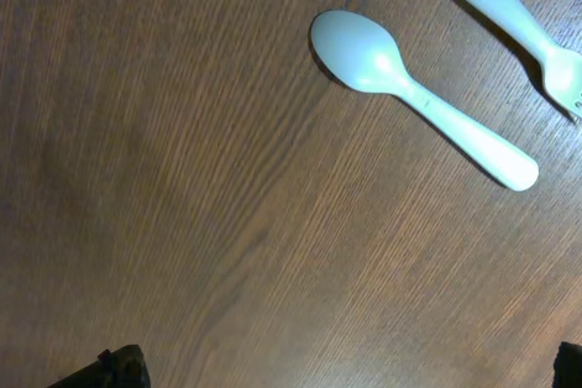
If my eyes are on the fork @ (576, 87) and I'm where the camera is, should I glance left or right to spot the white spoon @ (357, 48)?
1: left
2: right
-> 1
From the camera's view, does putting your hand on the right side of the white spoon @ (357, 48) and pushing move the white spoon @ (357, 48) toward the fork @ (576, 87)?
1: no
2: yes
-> 1
